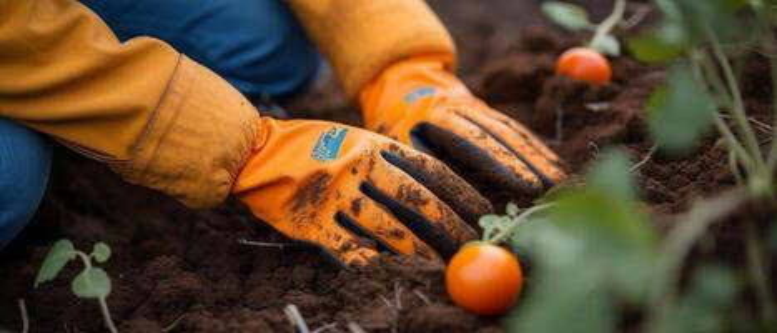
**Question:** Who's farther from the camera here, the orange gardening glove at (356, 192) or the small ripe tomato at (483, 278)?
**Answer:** The orange gardening glove.

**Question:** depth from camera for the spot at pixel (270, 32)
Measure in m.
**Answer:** 1.53 metres.

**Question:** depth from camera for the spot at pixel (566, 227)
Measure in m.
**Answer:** 0.82 metres.

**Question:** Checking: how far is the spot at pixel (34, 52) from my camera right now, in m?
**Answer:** 1.20 metres.

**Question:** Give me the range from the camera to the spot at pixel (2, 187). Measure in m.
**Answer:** 1.22 metres.

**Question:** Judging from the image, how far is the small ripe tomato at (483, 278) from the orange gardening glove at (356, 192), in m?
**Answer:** 0.22 metres.

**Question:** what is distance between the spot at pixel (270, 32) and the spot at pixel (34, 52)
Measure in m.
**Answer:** 0.38 metres.

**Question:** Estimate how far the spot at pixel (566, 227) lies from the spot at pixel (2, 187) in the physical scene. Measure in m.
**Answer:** 0.60 metres.

